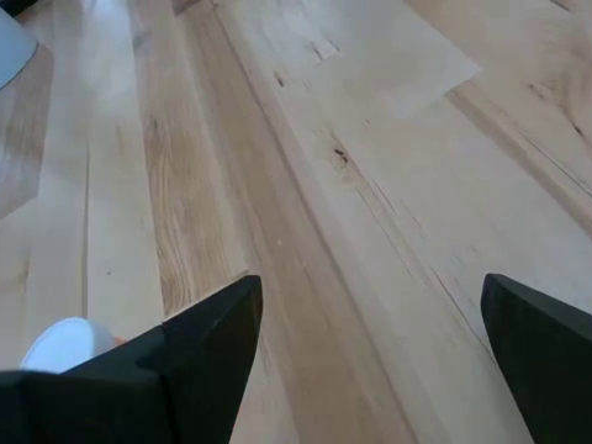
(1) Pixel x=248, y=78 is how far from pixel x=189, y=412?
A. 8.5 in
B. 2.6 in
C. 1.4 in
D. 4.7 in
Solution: A.
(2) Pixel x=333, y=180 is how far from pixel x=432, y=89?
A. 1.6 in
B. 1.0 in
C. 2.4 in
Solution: C.
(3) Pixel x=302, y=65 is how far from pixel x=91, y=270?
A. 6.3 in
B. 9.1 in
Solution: A.
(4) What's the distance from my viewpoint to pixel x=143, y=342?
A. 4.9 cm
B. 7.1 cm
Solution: B.
